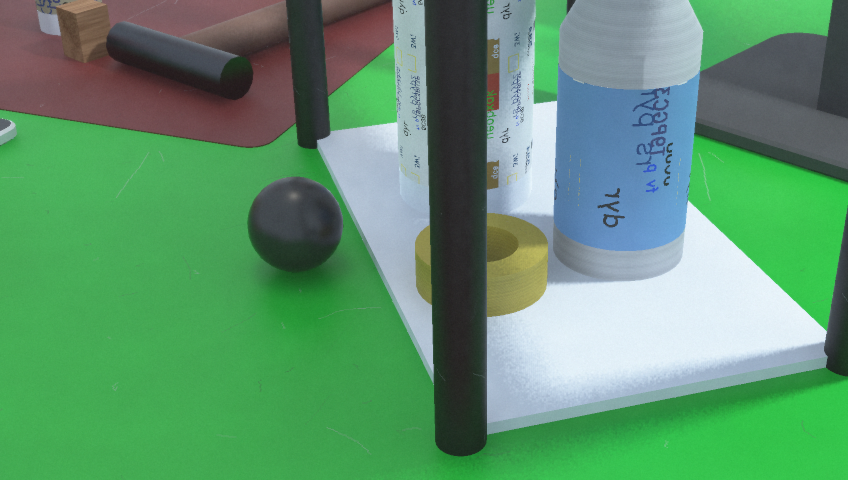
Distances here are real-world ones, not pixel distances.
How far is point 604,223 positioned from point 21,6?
1.861 ft

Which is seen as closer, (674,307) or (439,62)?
(439,62)

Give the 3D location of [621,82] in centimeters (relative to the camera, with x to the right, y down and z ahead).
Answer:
(7.8, -6.2, 47.1)

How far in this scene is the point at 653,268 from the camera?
0.514 meters

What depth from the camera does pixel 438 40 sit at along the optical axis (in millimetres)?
349

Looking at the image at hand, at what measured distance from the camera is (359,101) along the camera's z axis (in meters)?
0.713

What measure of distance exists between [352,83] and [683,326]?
1.068 ft

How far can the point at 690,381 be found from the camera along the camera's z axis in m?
0.449

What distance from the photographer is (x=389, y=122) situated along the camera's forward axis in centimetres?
68.5

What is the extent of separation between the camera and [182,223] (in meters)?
0.582

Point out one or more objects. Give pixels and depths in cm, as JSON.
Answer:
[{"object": "block", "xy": [84, 29], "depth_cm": 77.2}]

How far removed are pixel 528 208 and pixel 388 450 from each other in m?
0.186

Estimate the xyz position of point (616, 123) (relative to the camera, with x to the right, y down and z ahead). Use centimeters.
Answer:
(7.8, -4.7, 47.9)

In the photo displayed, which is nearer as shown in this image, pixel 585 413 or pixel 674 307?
pixel 585 413

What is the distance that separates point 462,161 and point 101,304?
0.221 metres

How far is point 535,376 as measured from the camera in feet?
1.491

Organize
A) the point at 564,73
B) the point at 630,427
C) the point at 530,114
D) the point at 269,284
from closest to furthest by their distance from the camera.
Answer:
1. the point at 630,427
2. the point at 564,73
3. the point at 269,284
4. the point at 530,114

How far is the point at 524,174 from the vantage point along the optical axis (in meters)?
0.573
